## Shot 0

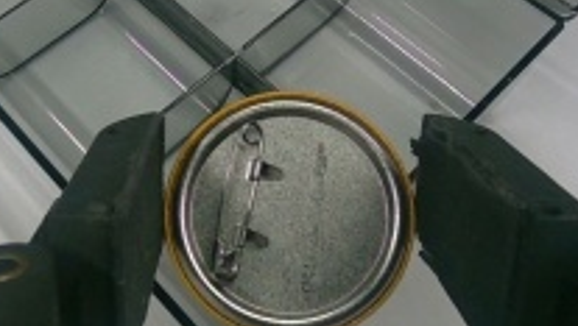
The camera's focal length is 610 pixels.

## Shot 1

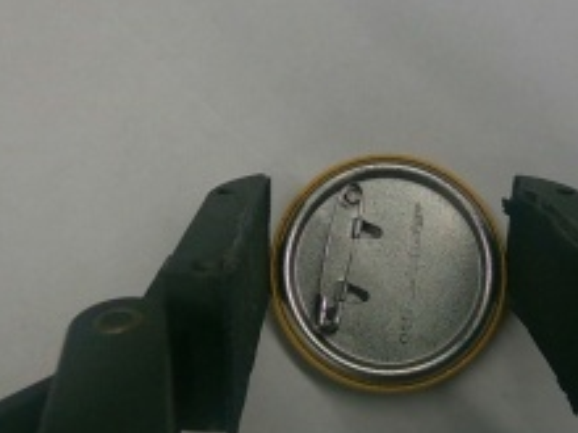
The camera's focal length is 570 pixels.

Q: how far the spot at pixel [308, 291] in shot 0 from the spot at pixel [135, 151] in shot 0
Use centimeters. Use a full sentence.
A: A straight line from the spot at pixel [308, 291] in shot 0 to the spot at pixel [135, 151] in shot 0 would be 3 centimeters long.
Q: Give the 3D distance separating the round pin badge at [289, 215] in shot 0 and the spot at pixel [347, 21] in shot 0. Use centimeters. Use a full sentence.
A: In the real scene, the round pin badge at [289, 215] in shot 0 and the spot at pixel [347, 21] in shot 0 are separated by 13 centimeters, point to point.
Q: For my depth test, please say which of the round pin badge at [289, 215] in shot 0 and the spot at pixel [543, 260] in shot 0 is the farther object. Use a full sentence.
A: Out of the round pin badge at [289, 215] in shot 0 and the spot at pixel [543, 260] in shot 0, the one further from the camera is the round pin badge at [289, 215] in shot 0.
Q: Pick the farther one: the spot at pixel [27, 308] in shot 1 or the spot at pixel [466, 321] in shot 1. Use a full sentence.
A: For the spot at pixel [27, 308] in shot 1 versus the spot at pixel [466, 321] in shot 1, the deeper object is the spot at pixel [27, 308] in shot 1.
